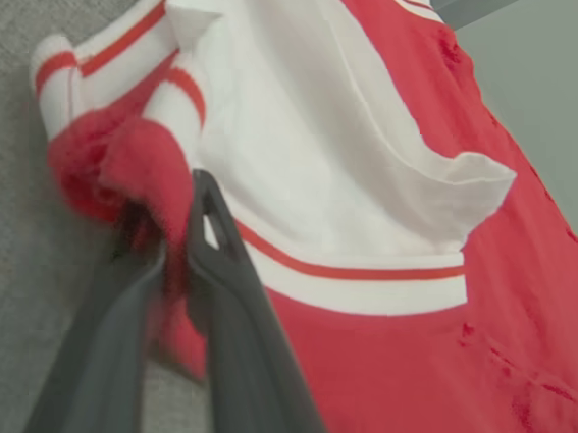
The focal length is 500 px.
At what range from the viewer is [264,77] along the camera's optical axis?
146 mm

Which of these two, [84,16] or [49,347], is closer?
[49,347]

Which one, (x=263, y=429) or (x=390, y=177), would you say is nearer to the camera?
(x=263, y=429)

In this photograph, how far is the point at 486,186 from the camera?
7.28 inches

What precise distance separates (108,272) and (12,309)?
3.1 centimetres

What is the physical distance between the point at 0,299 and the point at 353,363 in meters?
0.102

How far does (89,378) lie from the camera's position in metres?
0.060

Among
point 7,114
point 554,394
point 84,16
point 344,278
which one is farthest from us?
point 554,394

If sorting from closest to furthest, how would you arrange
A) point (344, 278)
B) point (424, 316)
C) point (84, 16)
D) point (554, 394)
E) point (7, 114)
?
point (7, 114) < point (84, 16) < point (344, 278) < point (424, 316) < point (554, 394)

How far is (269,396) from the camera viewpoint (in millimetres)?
66

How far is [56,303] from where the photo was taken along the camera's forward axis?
0.097 m

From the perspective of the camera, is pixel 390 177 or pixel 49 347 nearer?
pixel 49 347

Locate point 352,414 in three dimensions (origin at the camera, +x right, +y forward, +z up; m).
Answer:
(0.016, 0.152, -0.054)

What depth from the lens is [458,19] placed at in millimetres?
745

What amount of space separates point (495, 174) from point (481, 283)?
7.0cm

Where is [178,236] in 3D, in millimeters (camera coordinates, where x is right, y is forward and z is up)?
(-18, 84, -4)

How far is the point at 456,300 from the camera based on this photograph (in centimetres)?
18.8

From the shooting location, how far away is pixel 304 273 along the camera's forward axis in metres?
0.146

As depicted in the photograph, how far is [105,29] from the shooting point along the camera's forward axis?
0.119 m

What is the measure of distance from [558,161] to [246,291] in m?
0.937

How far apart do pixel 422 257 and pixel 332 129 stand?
0.053 m

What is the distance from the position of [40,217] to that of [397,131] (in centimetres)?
12.4

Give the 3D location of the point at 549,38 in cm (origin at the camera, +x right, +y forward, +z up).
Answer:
(35.1, 75.3, 24.7)
